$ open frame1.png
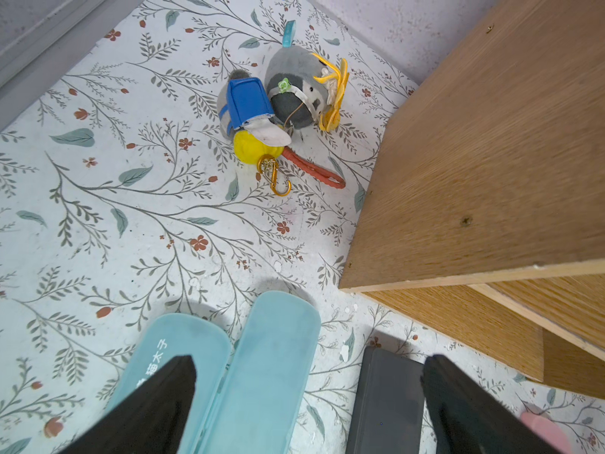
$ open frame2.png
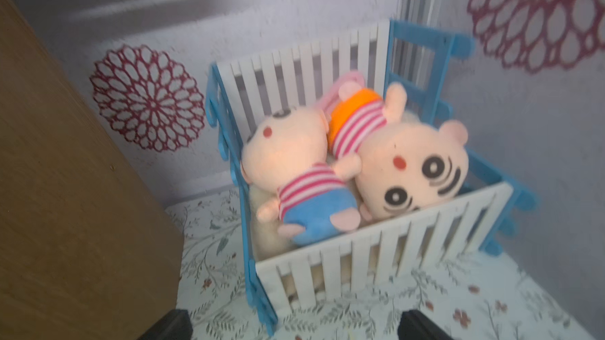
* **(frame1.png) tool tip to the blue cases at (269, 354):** 16 cm.
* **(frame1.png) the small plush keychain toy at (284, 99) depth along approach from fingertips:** 24 cm.
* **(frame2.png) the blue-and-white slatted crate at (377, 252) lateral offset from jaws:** Right by 9 cm.
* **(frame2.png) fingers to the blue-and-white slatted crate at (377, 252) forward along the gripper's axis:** 14 cm.
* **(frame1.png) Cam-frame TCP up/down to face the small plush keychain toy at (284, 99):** Up.
